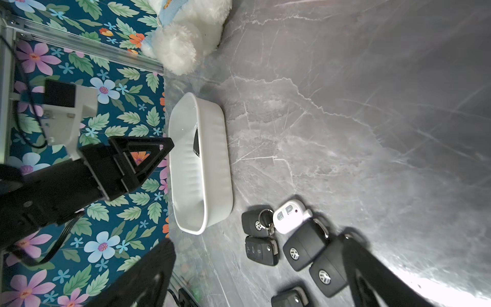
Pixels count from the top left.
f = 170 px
### If a loop walks image rows from top to bottom, which of the black flip key at <261, 229> or the white plush bear does it hit last?
the black flip key

### As a shutter curtain closes across the frame starting from the left, which is hidden last, the white plush bear or the black flip key at <261, 229>?
the black flip key

### Would shifting the white plush bear to the right, in the camera's view, reduce its clearance from the black car key at <261, 247>?
yes

